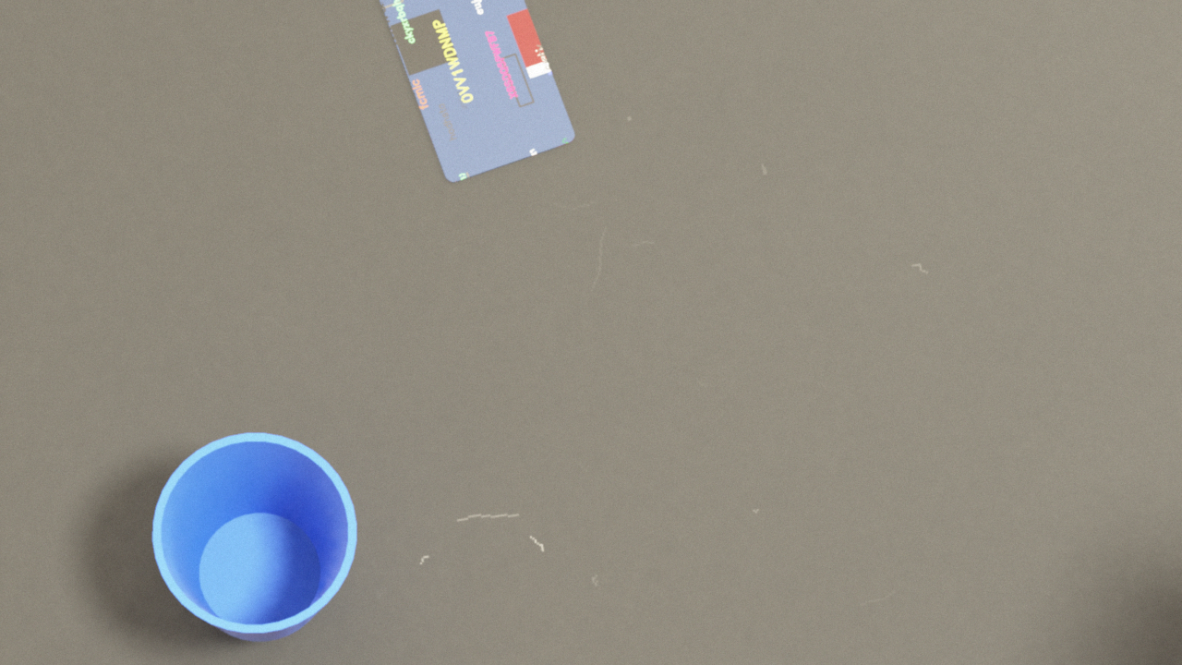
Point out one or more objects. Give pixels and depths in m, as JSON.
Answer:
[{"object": "cup", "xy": [255, 535], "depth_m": 1.906}]

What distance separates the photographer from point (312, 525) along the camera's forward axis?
189.1 centimetres

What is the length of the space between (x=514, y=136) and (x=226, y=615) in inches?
8.75

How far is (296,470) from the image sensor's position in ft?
6.077

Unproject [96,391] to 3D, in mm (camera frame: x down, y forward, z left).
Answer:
(23, 1921, 192)

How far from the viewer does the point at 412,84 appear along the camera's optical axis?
195.4 cm

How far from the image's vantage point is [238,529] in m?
1.906

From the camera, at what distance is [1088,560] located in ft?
6.304

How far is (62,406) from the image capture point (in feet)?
6.294

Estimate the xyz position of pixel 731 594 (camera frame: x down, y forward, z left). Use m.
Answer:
(0.101, 1.913, -0.054)

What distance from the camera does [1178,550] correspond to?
1.924 meters

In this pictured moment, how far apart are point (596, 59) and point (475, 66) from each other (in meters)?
0.048

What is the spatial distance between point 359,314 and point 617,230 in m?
0.107

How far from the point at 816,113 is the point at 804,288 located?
2.83 inches

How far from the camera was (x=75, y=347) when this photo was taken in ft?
6.313
